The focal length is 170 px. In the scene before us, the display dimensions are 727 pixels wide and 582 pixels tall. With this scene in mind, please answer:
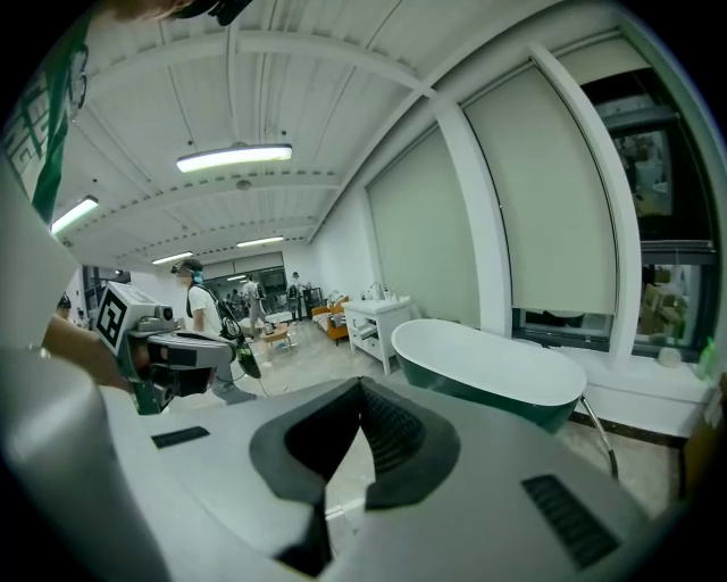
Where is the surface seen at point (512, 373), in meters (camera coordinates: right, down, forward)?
(0.969, 0.517, 0.864)

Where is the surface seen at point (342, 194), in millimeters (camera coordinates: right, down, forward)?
(-427, -1869, 2938)

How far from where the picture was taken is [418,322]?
146.4 centimetres

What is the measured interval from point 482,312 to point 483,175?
1.041m

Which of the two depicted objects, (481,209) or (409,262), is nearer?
(481,209)

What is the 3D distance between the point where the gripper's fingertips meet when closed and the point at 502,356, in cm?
135.1

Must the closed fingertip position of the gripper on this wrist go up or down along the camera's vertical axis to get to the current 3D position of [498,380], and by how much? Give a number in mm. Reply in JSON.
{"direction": "down", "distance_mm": 529}

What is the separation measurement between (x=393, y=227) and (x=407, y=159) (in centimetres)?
86.6

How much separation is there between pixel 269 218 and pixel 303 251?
1.498 meters

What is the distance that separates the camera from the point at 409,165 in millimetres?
1684

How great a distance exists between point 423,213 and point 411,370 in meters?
1.575

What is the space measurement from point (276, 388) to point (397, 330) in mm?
1649

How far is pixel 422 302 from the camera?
2.025 metres

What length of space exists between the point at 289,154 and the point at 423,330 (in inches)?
84.85

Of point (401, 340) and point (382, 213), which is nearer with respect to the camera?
point (401, 340)

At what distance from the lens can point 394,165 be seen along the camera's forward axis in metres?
1.872

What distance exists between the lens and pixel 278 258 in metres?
4.844

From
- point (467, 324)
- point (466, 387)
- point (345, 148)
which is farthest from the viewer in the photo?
point (345, 148)

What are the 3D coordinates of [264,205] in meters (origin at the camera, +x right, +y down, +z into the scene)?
(-1.985, -1.760, 2.867)

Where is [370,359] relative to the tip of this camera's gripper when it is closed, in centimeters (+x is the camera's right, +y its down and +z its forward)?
(8.3, 83.5, 215.5)

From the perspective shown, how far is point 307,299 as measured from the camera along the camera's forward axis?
16.291 feet

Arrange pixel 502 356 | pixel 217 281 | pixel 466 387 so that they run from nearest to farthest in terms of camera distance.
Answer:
1. pixel 466 387
2. pixel 502 356
3. pixel 217 281

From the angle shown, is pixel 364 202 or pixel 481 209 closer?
pixel 481 209

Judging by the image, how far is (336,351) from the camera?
2.717 metres

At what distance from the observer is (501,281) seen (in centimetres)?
104.1

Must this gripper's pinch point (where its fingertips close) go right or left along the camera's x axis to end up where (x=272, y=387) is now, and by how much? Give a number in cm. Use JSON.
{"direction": "left", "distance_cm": 115.1}

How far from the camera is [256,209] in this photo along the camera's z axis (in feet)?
9.637
